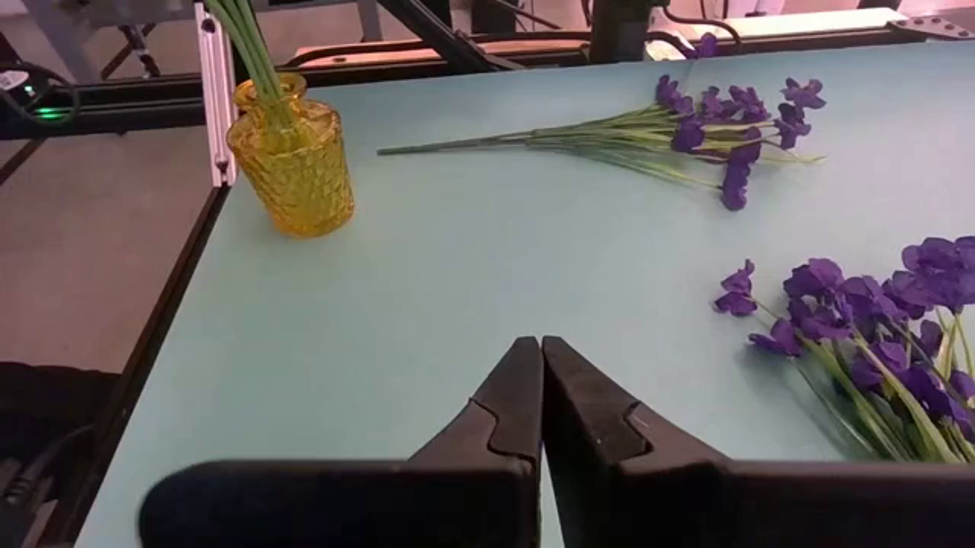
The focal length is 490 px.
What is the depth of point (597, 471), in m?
0.063
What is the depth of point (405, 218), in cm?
36.8
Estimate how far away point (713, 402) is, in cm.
25.6
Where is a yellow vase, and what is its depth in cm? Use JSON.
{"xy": [290, 160], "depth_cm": 31.5}
